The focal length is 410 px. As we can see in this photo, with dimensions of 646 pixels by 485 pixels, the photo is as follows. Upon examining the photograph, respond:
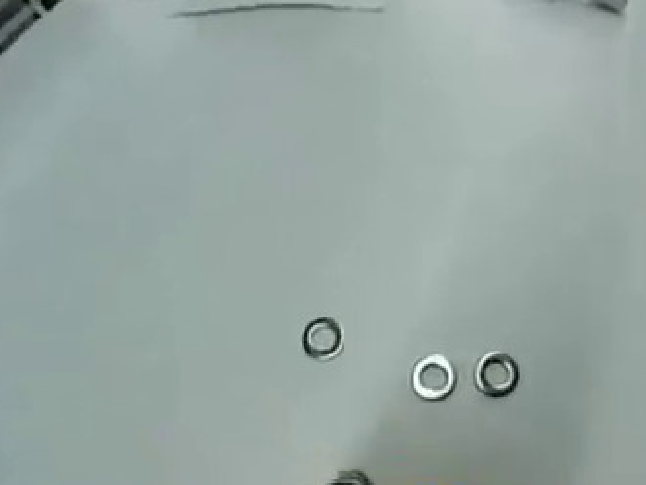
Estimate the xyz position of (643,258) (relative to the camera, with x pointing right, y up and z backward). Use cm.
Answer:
(17.1, 0.0, -17.3)

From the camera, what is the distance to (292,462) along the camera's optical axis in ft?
0.50

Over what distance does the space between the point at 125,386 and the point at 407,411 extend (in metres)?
0.14

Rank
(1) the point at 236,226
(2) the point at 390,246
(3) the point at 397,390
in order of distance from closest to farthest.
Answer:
(3) the point at 397,390
(2) the point at 390,246
(1) the point at 236,226

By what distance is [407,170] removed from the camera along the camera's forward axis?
22.4 cm

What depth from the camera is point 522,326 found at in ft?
0.55

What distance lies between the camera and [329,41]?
313 mm

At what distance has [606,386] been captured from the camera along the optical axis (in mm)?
145

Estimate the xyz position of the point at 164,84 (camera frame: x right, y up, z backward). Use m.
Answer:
(-0.137, 0.143, -0.325)

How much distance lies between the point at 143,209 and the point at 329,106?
13.7 cm

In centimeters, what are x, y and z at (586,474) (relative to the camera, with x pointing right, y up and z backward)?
(11.2, -9.2, -12.7)

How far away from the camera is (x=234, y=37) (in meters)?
0.35

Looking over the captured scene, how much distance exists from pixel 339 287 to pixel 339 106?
5.22 inches

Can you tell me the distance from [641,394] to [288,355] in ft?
0.55

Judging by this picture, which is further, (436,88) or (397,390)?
(436,88)

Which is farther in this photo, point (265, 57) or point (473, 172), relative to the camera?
point (265, 57)

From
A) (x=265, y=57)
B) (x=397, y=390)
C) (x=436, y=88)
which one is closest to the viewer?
(x=397, y=390)

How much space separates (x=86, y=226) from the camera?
0.25 meters

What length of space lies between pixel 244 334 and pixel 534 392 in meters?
0.13

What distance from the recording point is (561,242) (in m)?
0.19

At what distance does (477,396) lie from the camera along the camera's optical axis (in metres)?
0.15

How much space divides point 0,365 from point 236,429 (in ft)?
0.60

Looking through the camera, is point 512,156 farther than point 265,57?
No
